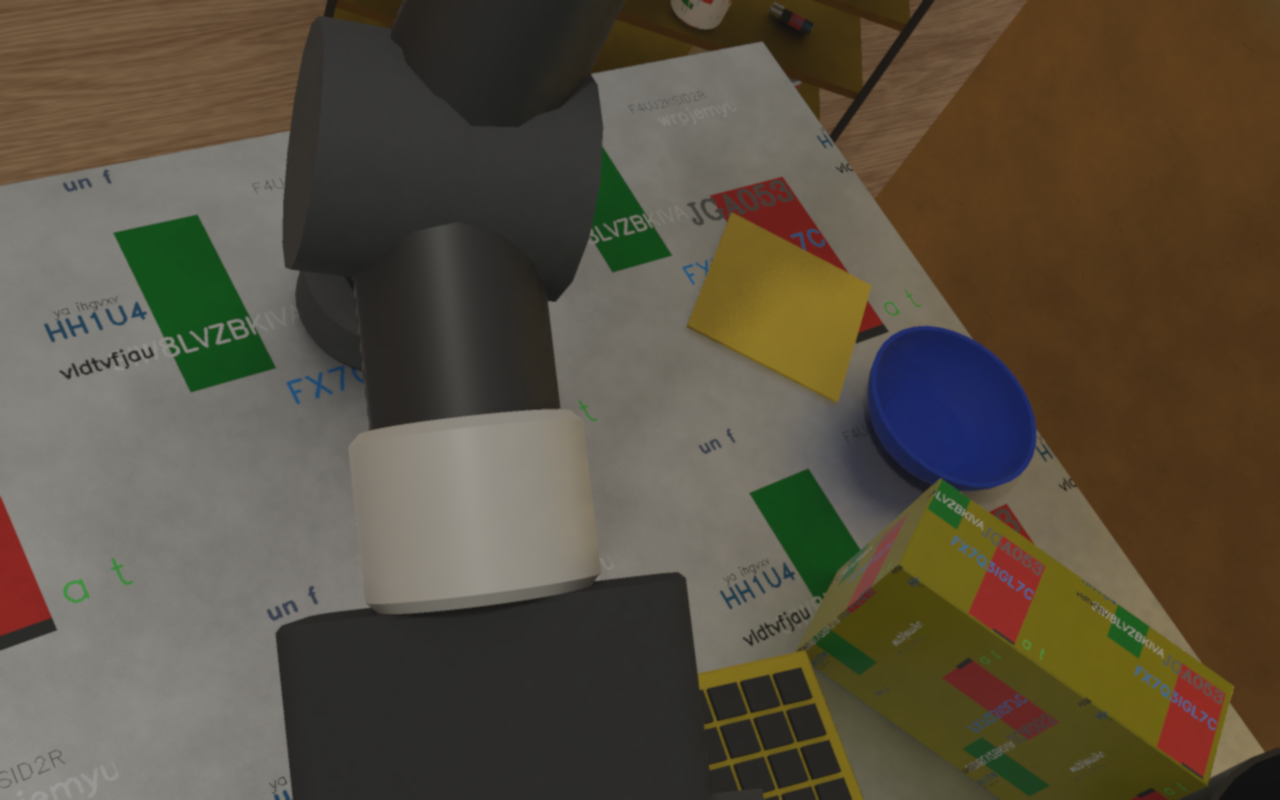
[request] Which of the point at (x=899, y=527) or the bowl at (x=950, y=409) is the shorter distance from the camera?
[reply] The point at (x=899, y=527).
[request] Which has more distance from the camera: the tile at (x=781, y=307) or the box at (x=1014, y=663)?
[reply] The tile.
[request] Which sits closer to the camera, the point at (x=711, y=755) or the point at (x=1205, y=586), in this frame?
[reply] The point at (x=711, y=755).
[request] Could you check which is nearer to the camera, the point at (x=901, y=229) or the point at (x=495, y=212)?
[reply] The point at (x=495, y=212).
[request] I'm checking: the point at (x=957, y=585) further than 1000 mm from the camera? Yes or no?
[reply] No.
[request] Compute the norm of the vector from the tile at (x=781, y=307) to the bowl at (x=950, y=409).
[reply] ~120 mm.
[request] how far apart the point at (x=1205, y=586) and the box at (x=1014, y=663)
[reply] ~626 mm.
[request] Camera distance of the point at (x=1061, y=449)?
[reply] ~1281 mm.
